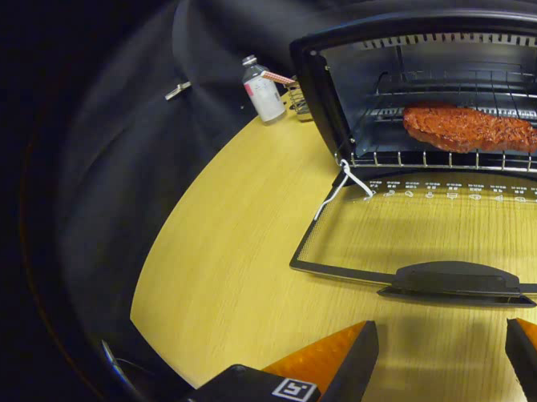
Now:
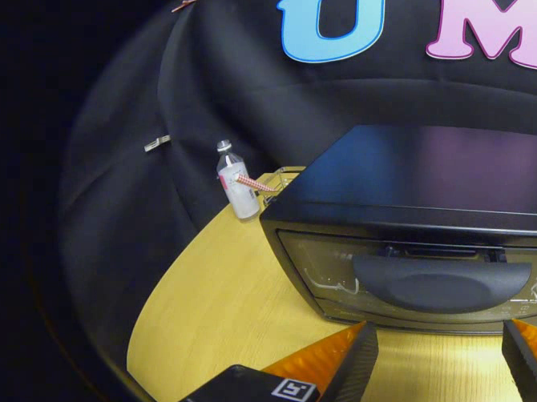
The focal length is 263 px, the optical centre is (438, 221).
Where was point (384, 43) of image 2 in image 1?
out of view
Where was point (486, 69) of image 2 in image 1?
out of view
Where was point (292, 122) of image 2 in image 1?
hidden
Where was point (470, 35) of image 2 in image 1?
out of view
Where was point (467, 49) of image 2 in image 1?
out of view
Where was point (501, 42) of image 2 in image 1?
out of view
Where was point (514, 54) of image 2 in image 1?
out of view
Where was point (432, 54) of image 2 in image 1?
out of view
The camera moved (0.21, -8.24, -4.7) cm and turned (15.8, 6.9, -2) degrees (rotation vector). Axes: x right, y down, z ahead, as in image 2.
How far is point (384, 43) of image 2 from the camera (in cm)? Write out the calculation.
Same point in image 1: out of view, so can't triangulate
Depth ≈ 54.0 cm
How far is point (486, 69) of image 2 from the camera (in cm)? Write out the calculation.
Same point in image 1: out of view, so can't triangulate
Depth ≈ 58.9 cm
